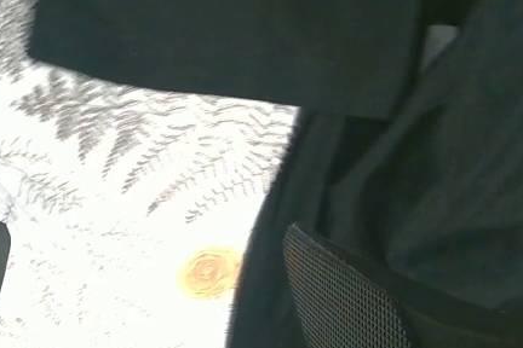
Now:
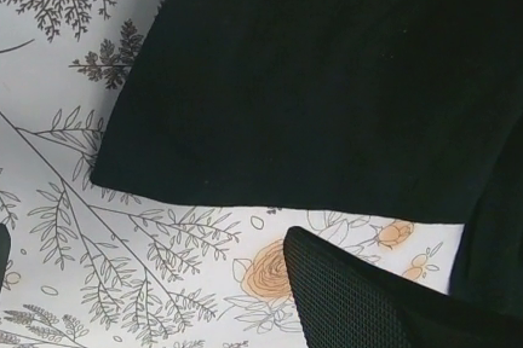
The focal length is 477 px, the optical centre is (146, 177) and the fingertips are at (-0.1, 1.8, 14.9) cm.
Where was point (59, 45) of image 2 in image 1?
[0, 89]
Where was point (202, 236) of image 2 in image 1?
[133, 243]
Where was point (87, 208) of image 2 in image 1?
[31, 220]
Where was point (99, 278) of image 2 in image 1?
[46, 282]
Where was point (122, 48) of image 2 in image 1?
[50, 90]
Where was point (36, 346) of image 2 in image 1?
out of view
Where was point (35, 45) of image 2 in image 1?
out of view
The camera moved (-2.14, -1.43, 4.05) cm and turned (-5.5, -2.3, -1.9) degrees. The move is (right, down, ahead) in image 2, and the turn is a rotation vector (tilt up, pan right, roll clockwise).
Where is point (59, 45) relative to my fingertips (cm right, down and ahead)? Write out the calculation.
Same point in image 1: (0, 89)
Lens distortion: small
Without the rotation = (0, 89) rotated by (5.5, 2.3, 1.9) degrees = (21, 37)
Parallax in x = 21 - 59 = -38 px
Pixels from centre = 21 - 146 = -125 px
Depth = (focal length × move right - pixels from centre × move ahead) / parallax = (477 × (-2.14) - (-125) × 4.05) / (-38) = (-1020.78 - (-506.25)) / (-38) = -514.53 / (-38) = 13.5 cm
Right of the camera = (x - centre x) × depth / focal length = (59 - 146) × 13.5 / 477 = -2.5 cm
Down from the camera = (y - centre y) × depth / focal length = (45 - 177) × 13.5 / 477 = -3.7 cm
From the fingertips = (right, down, depth) - fingertips = (-2.5, -3.7, 13.5) - (-0.1, 1.8, 14.9) = (-2.4, -5.5, -1.4) cm
Is that point where the fingertips would close? no
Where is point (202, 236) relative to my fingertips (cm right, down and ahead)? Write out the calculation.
Same point in image 1: (133, 243)
Lens distortion: small
Without the rotation = (133, 243) rotated by (5.5, 2.3, 1.9) degrees = (151, 197)
Parallax in x = 151 - 202 = -51 px
Pixels from centre = 151 - 146 = 5 px
Depth = (focal length × move right - pixels from centre × move ahead) / parallax = (477 × (-2.14) - 5 × 4.05) / (-51) = (-1020.78 - 20.25) / (-51) = -1041.03 / (-51) = 20.4 cm
Right of the camera = (x - centre x) × depth / focal length = (202 - 146) × 20.4 / 477 = 2.4 cm
Down from the camera = (y - centre y) × depth / focal length = (236 - 177) × 20.4 / 477 = 2.5 cm
From the fingertips = (right, down, depth) - fingertips = (2.4, 2.5, 20.4) - (-0.1, 1.8, 14.9) = (2.5, 0.7, 5.5) cm
Is that point where the fingertips would close? no
